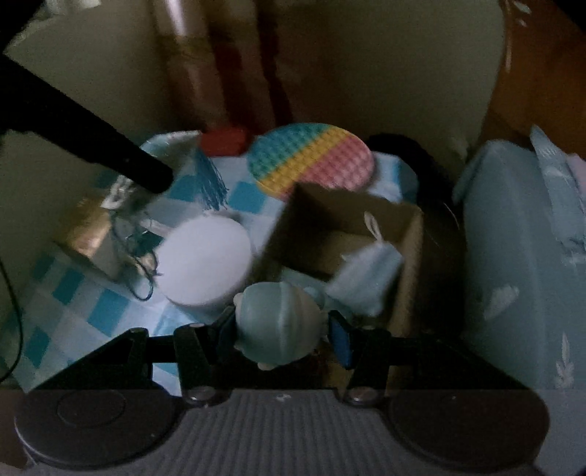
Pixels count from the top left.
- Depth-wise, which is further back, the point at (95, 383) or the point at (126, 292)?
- the point at (126, 292)
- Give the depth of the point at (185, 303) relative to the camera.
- around 21.4 centimeters
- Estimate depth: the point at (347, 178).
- around 37.6 centimeters
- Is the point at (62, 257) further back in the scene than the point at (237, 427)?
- yes
